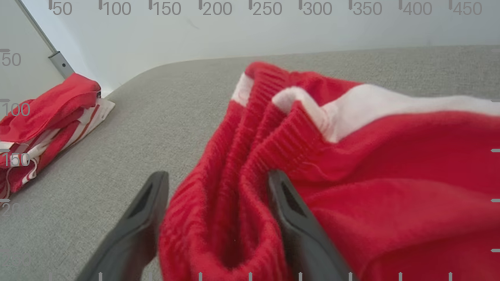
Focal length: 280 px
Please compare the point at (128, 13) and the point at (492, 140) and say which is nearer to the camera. point at (492, 140)
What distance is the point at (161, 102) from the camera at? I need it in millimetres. 348
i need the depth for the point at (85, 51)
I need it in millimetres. 916
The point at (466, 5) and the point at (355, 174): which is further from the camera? point at (466, 5)
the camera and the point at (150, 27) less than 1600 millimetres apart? yes
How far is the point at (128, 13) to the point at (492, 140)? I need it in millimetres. 785
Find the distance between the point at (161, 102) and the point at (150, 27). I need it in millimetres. 450
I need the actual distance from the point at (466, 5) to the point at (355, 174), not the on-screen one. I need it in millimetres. 395
